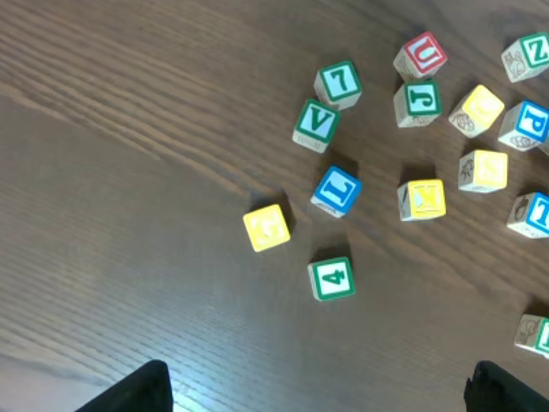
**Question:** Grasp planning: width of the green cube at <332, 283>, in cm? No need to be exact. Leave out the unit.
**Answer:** 3

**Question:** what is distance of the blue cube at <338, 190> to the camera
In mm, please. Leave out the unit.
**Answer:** 358

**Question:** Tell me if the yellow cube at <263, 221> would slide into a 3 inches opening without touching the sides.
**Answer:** Yes.

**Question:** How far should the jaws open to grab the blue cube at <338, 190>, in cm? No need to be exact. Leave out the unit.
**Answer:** 3

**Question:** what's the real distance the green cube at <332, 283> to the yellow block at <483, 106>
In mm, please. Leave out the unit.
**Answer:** 201

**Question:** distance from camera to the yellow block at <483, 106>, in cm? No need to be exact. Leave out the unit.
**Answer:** 38

